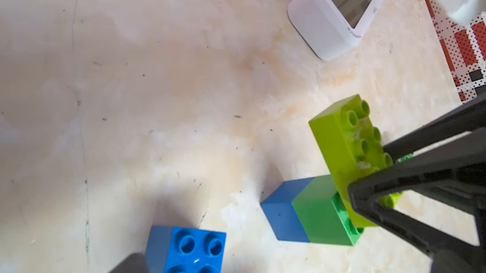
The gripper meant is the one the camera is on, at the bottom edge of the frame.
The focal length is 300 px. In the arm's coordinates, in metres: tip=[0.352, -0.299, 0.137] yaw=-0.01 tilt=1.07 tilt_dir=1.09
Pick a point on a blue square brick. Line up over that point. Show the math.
Blue square brick: pixel (188, 261)
Going straight down, the gripper lands at: (184, 261)
Error right in the picture ≈ 0.002 m
Error up in the picture ≈ 0.000 m
Picture right, in the arm's axes = (cos(yaw), sin(yaw)) = (cos(-0.01), sin(-0.01)) = (1.000, -0.010)
Picture up, in the arm's axes = (-sin(yaw), cos(yaw)) = (0.010, 1.000)
Move = error right · picture right + error up · picture up = 0.002 · (1.000, -0.010) + 0.000 · (0.010, 1.000) = (0.002, 0.000) m
New position = tip + move = (0.352, -0.299) + (0.002, 0.000) = (0.354, -0.299) m
Length of the move = √(0.002² + 0.000²) = 0.002 m
Lined up before the move (within 0.02 m)? 0.002 < 0.02, so yes
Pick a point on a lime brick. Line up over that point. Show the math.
Lime brick: pixel (342, 141)
Going straight down, the gripper lands at: (184, 261)
Error right in the picture ≈ 0.050 m
Error up in the picture ≈ 0.055 m
Picture right, in the arm's axes = (cos(yaw), sin(yaw)) = (cos(-0.01), sin(-0.01)) = (1.000, -0.010)
Picture up, in the arm's axes = (-sin(yaw), cos(yaw)) = (0.010, 1.000)
Move = error right · picture right + error up · picture up = 0.050 · (1.000, -0.010) + 0.055 · (0.010, 1.000) = (0.051, 0.054) m
New position = tip + move = (0.352, -0.299) + (0.051, 0.054) = (0.403, -0.245) m
Length of the move = √(0.051² + 0.054²) = 0.074 m
Lined up before the move (within 0.02 m)? 0.074 ≥ 0.02, so no
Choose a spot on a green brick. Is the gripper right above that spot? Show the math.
Green brick: pixel (322, 217)
Going straight down, the gripper lands at: (184, 261)
Error right in the picture ≈ 0.078 m
Error up in the picture ≈ 0.023 m
Picture right, in the arm's axes = (cos(yaw), sin(yaw)) = (cos(-0.01), sin(-0.01)) = (1.000, -0.010)
Picture up, in the arm's axes = (-sin(yaw), cos(yaw)) = (0.010, 1.000)
Move = error right · picture right + error up · picture up = 0.078 · (1.000, -0.010) + 0.023 · (0.010, 1.000) = (0.078, 0.022) m
New position = tip + move = (0.352, -0.299) + (0.078, 0.022) = (0.430, -0.277) m
Length of the move = √(0.078² + 0.022²) = 0.081 m
Lined up (within 0.02 m)? 0.081 ≥ 0.02, so no
